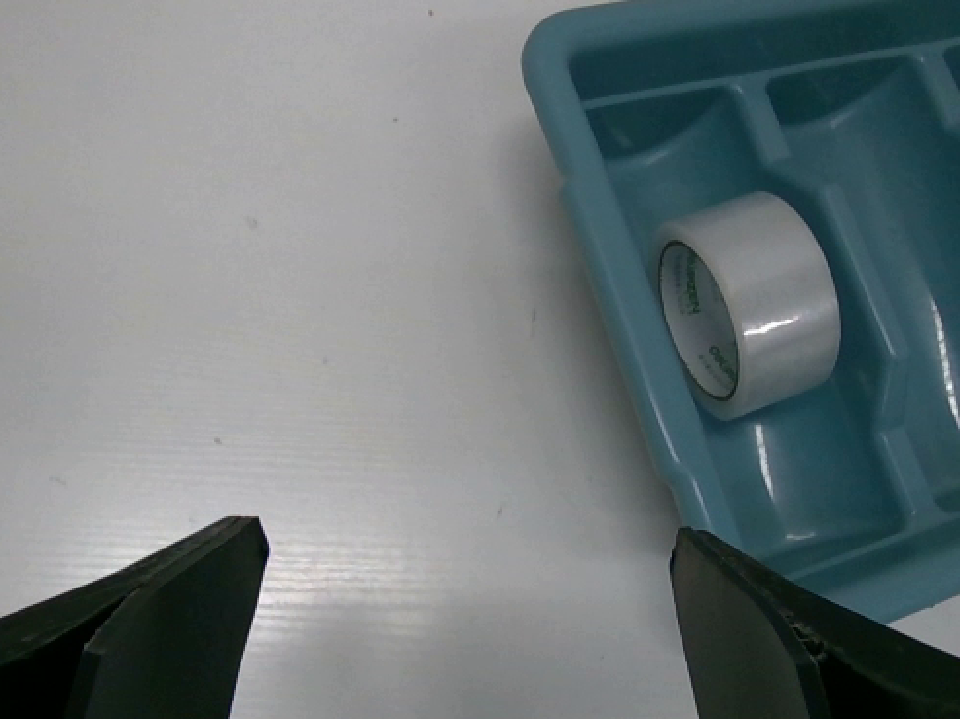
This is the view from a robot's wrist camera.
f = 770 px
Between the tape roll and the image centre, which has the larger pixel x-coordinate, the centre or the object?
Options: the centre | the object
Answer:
the object
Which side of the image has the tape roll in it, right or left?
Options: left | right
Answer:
right
